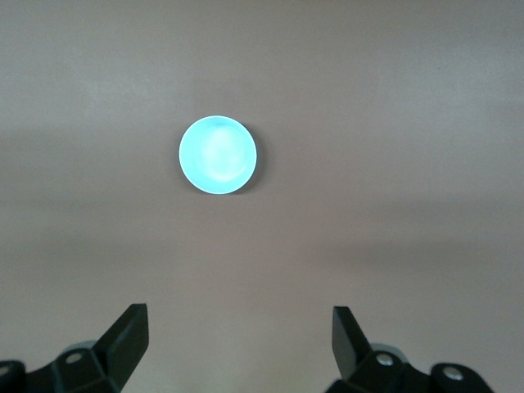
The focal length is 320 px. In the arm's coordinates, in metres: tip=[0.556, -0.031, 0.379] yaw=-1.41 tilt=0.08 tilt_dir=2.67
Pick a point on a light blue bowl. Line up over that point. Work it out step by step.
Light blue bowl: pixel (217, 155)
Going straight down, the gripper lands at: (265, 193)
Offset right in the image: about -0.078 m
Offset up in the image: about 0.066 m
Image right, in the arm's axes = (cos(yaw), sin(yaw)) = (cos(-1.41), sin(-1.41)) = (0.160, -0.987)
Image up, in the arm's axes = (-sin(yaw), cos(yaw)) = (0.987, 0.160)
Move = offset right * image right + offset up * image up = -0.078 * (0.160, -0.987) + 0.066 * (0.987, 0.160) = (0.053, 0.088) m
New position = tip + move = (0.556, -0.031) + (0.053, 0.088) = (0.609, 0.057) m
Length of the move = sqrt(0.053^2 + 0.088^2) = 0.103 m
Lined up before the move (within 0.02 m)? 0.103 >= 0.02, so no
